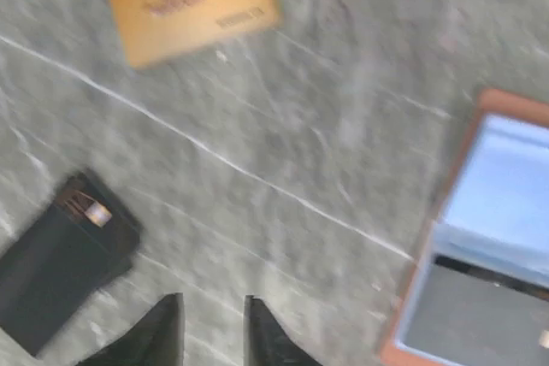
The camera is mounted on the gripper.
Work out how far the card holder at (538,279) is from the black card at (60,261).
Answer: Just about 26.9 cm.
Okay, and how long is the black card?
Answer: I make the black card about 11.0 cm.
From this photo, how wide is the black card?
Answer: The black card: about 5.8 cm.
